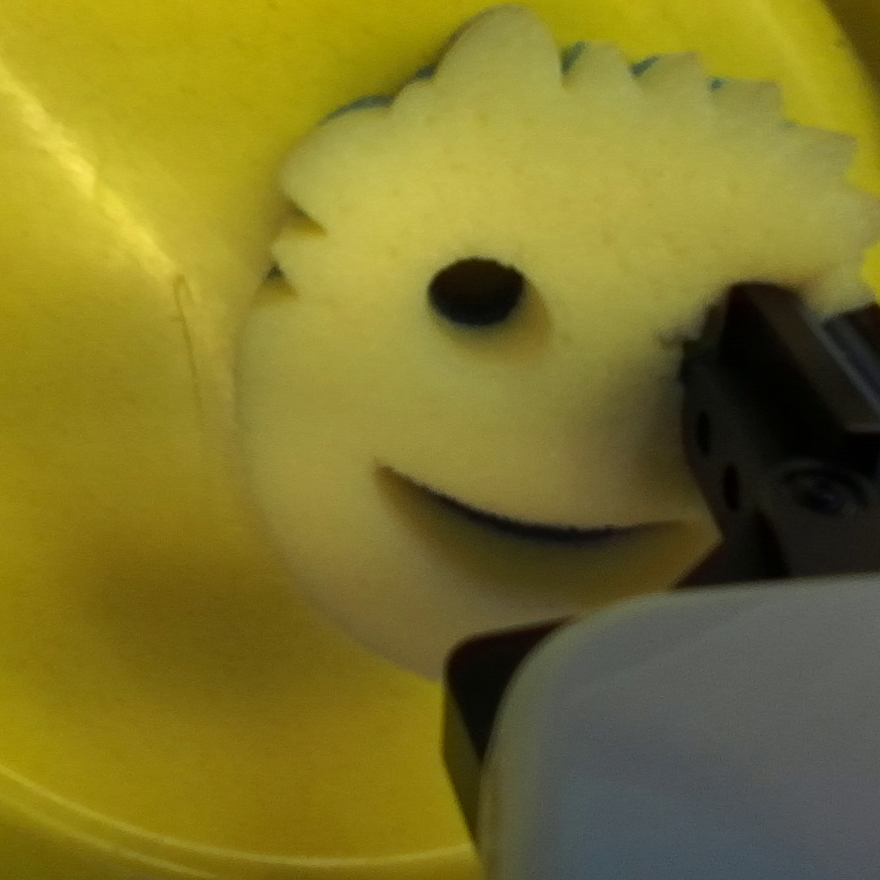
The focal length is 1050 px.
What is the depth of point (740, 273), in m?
0.144
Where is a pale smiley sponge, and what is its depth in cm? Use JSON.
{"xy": [540, 200], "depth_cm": 14.4}
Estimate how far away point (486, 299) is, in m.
0.163
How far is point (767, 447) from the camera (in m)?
0.125
